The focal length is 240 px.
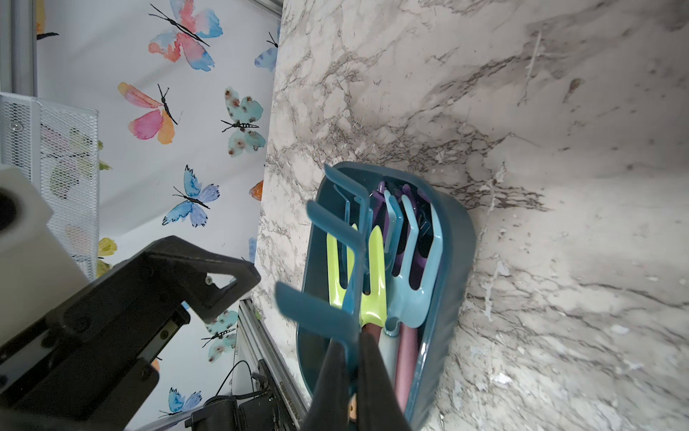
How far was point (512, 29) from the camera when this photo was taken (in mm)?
180

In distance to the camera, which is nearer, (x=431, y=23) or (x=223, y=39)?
(x=431, y=23)

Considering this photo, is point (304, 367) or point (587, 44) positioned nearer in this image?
point (587, 44)

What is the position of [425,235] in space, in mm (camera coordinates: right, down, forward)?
(71, 18, 216)

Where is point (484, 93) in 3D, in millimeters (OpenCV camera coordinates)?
(112, -90, 194)

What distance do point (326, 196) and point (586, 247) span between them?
206 mm

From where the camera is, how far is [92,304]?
4.78 inches

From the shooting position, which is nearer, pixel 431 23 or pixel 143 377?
pixel 143 377

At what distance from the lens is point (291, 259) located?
459mm

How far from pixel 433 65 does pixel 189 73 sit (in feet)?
1.774

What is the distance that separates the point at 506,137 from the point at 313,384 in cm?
30.7

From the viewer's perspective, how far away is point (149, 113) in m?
0.505

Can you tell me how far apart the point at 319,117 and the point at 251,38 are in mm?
353

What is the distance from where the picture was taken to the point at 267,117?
63.9cm

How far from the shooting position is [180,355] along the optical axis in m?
0.654

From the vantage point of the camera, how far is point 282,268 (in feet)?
1.599

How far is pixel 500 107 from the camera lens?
0.185m

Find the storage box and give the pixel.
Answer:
(455, 262)
